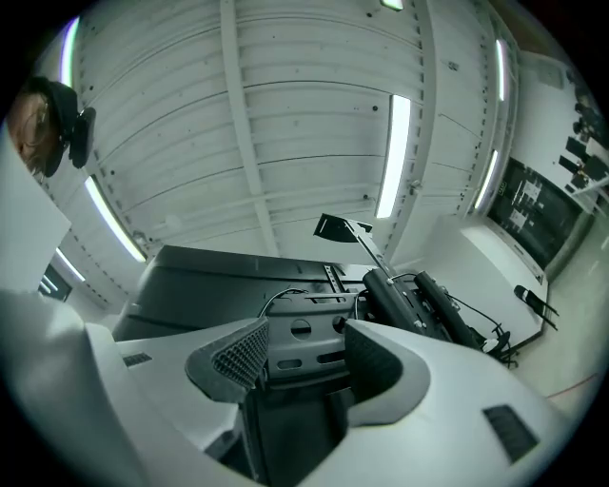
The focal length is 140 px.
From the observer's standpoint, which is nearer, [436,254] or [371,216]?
[371,216]

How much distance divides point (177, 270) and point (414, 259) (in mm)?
3842

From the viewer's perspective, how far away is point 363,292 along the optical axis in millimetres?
278

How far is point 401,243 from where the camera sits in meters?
2.25

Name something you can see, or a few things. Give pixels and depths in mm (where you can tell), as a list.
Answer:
- mount bracket (305, 333): 268 mm
- thin cable (277, 295)

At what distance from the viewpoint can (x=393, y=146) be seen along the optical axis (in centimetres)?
94.8

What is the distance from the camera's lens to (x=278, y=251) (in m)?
2.04

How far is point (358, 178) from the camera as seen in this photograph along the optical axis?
154.4 centimetres

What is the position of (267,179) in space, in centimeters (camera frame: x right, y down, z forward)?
(-38.3, -72.0, 138.0)

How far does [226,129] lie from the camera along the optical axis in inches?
38.63

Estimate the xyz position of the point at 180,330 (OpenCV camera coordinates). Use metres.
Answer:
(-0.223, 0.146, 0.188)

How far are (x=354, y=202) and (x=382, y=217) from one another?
1.469 ft

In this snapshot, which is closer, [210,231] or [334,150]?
[334,150]

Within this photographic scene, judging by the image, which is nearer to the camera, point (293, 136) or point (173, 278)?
point (173, 278)

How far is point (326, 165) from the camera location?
139.8 centimetres

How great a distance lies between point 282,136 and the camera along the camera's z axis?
1.14 metres

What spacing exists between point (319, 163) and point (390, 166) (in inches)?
27.63

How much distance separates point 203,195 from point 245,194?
0.47 m
